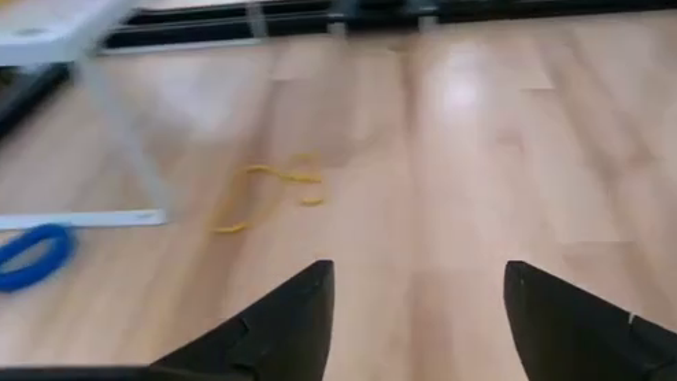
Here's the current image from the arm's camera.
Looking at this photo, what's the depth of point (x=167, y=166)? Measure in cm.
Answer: 38.7 cm
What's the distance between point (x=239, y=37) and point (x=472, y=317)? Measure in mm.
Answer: 468 mm
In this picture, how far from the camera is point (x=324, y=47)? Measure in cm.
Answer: 52.5 cm
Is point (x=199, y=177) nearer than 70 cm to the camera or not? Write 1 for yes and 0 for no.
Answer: 1
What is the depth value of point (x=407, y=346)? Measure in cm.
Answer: 22.9 cm
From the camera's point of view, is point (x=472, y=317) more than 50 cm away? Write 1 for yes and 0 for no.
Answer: 0
